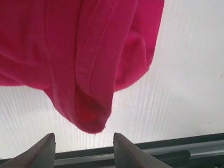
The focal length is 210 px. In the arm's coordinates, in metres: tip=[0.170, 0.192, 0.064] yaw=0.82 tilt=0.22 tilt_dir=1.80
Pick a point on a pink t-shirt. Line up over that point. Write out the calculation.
Pink t-shirt: pixel (91, 110)
Going straight down, the gripper lands at: (82, 131)
Offset right in the image ~ 0.007 m
Offset up in the image ~ 0.015 m
Image right, in the arm's axes = (cos(yaw), sin(yaw)) = (cos(0.82), sin(0.82)) = (0.682, 0.731)
Image up, in the arm's axes = (-sin(yaw), cos(yaw)) = (-0.731, 0.682)
Move = offset right * image right + offset up * image up = 0.007 * (0.682, 0.731) + 0.015 * (-0.731, 0.682) = (-0.006, 0.015) m
Target = tip + move = (0.170, 0.192) + (-0.006, 0.015) = (0.164, 0.207) m
Distance to move = sqrt((-0.006)**2 + 0.015**2) = 0.016 m
Lined up before the move (within 0.02 m)? 0.016 < 0.02, so yes
